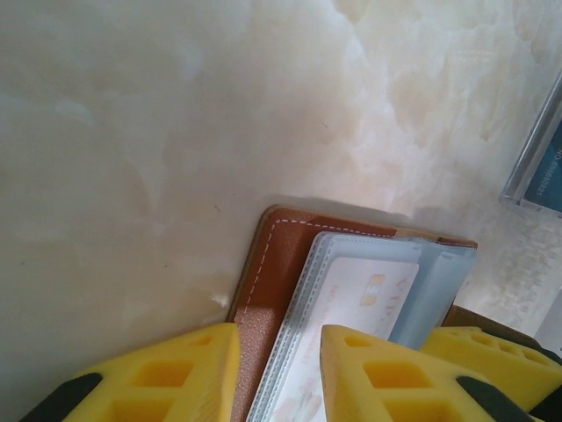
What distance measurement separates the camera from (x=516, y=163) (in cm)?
19.9

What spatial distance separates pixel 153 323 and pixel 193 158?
1.52 inches

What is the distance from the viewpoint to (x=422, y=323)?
0.512ft

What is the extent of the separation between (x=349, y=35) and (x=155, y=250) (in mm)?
68

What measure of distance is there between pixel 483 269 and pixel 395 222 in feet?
0.483

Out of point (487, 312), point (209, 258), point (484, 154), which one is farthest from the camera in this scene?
point (487, 312)

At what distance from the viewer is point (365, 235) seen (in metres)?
0.112

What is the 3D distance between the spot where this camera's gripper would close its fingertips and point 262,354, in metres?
0.009

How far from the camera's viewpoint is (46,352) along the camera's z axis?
0.065 metres

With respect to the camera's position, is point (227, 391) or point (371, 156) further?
point (371, 156)

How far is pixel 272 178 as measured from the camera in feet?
0.278

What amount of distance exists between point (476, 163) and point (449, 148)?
0.113 feet

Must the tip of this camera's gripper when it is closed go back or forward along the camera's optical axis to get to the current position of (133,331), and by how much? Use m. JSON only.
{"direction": "back", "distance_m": 0.018}

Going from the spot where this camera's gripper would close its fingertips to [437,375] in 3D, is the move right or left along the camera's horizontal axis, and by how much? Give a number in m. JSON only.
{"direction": "right", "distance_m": 0.030}

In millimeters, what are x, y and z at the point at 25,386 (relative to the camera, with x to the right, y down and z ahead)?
(-47, 32, 64)

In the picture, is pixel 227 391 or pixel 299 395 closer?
pixel 227 391

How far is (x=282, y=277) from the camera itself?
9.3 cm

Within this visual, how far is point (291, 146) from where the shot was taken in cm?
8.5

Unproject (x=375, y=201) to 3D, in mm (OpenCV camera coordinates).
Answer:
(34, -4, 118)

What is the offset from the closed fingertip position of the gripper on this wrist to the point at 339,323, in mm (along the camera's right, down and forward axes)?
(20, 0, 16)

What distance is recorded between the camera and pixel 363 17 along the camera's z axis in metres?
0.084

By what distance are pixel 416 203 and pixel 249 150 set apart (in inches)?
3.43

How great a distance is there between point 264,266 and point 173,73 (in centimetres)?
5.0

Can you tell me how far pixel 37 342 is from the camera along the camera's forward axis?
6.3 centimetres

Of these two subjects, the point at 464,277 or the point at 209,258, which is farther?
the point at 464,277

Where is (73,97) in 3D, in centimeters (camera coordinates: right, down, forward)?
(-3.1, -1.8, 5.3)

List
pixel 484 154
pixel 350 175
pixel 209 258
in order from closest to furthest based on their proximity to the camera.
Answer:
1. pixel 209 258
2. pixel 350 175
3. pixel 484 154
